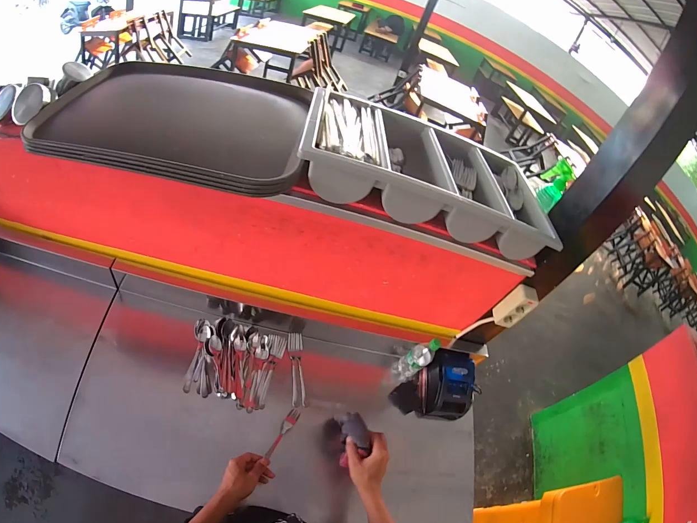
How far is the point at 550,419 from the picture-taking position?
1678 mm

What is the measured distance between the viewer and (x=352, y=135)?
52.9cm

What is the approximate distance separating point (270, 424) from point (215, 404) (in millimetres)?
132

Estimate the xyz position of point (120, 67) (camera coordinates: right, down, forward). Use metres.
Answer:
(-0.528, -0.482, 0.582)

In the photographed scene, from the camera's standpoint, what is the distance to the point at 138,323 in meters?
0.722

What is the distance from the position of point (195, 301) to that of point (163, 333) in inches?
4.61

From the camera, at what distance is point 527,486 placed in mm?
1564

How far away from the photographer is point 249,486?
477 millimetres

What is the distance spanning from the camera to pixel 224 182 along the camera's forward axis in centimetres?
44.3

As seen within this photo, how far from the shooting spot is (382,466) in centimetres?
56.5

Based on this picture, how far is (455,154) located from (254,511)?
795 mm

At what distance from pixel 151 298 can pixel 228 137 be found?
49.7cm

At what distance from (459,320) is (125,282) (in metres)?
0.849

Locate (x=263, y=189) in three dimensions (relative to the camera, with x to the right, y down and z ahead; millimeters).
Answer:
(-120, -105, 472)

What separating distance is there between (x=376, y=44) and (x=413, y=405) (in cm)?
745.4

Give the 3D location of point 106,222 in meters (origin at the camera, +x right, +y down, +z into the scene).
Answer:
(-0.525, -0.096, 0.608)

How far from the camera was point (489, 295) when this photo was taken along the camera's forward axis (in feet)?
2.394

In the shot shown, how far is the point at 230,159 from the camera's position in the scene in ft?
1.564
